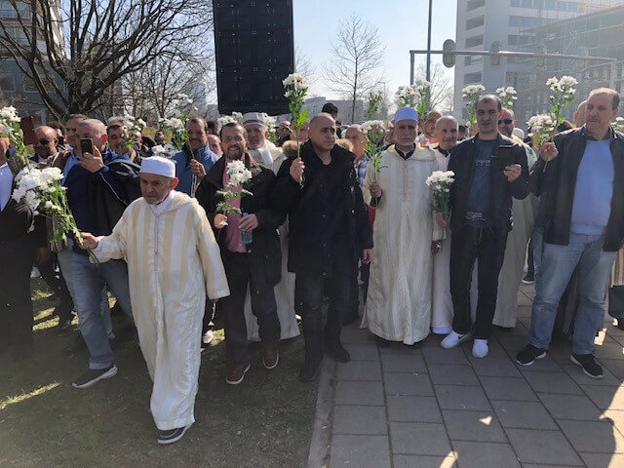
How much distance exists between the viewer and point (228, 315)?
4.28 m

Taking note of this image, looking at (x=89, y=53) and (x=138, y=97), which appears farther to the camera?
(x=138, y=97)

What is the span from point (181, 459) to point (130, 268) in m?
1.41

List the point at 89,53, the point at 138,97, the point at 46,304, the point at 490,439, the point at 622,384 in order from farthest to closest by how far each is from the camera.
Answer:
the point at 138,97 > the point at 89,53 > the point at 46,304 > the point at 622,384 > the point at 490,439

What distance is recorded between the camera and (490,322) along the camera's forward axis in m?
4.80

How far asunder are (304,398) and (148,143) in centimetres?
661

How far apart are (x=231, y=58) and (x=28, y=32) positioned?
1054cm

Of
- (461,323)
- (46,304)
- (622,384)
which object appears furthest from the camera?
(46,304)

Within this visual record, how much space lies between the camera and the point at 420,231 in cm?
475

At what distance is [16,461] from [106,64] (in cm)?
1268

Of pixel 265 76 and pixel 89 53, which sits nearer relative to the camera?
pixel 265 76

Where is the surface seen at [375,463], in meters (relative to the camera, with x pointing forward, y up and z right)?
(3.20, -1.54, 0.43)

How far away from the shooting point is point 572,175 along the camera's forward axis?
4.20 m

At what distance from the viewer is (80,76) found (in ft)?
42.7

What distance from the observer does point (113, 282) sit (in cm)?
430

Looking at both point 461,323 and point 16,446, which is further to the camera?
point 461,323

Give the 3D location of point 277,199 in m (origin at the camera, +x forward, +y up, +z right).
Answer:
(4.09, 0.30, -0.30)

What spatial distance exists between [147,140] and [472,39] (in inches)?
2939

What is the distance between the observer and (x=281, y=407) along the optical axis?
3.94 metres

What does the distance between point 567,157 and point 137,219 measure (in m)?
3.68

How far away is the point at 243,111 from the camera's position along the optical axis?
6.67 meters

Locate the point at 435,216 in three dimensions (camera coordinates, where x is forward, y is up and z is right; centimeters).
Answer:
(475, 17, 123)

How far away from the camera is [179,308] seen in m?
3.46
